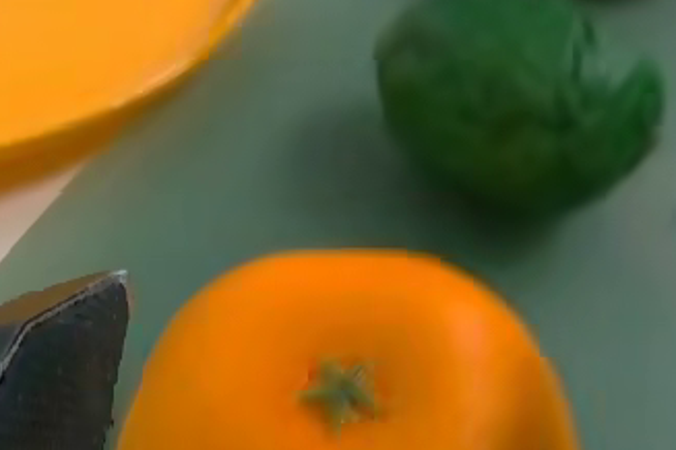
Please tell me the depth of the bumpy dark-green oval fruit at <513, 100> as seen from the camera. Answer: Around 17.2cm.
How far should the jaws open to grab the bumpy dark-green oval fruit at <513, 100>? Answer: My estimate is 6.1cm.
